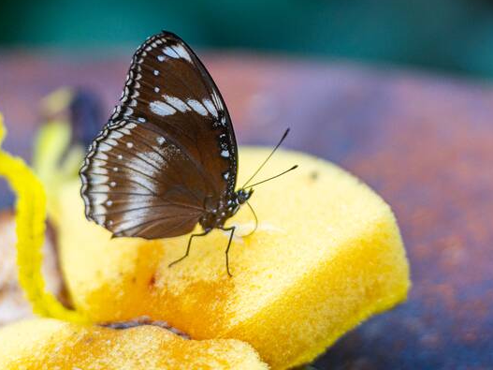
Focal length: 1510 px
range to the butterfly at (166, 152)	30 centimeters
